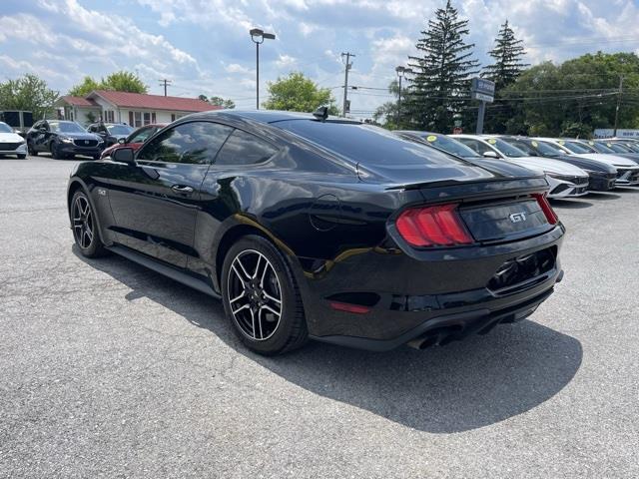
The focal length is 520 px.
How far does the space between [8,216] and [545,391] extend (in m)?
7.28

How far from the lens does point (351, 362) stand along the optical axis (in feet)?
10.7

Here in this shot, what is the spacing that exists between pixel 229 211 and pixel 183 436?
1.43m

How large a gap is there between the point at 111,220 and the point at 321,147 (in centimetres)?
248

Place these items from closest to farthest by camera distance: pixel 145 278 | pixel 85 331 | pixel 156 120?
pixel 85 331
pixel 145 278
pixel 156 120

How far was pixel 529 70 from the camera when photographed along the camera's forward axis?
65.2 metres

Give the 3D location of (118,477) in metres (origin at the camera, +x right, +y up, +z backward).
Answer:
(-0.83, -0.99, -2.15)

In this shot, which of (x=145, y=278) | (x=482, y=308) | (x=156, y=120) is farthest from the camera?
(x=156, y=120)

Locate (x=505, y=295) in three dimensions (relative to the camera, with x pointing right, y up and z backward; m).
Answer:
(1.02, -0.31, -2.85)

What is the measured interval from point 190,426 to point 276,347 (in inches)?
30.5

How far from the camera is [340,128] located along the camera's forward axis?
386cm

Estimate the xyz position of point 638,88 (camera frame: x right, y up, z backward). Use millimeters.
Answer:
(43645, 20696, -71250)

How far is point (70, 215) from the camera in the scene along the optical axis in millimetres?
5570

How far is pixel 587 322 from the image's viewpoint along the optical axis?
4.09 meters

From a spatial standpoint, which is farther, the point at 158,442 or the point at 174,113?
the point at 174,113

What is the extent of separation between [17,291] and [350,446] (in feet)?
10.8

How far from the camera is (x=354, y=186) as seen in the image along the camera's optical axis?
281cm

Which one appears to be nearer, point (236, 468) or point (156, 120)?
point (236, 468)

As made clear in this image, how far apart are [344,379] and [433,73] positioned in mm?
63450

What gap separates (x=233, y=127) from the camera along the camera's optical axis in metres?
3.78

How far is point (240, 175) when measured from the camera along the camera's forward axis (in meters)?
3.42

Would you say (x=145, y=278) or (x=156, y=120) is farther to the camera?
(x=156, y=120)

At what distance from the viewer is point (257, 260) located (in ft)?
10.6
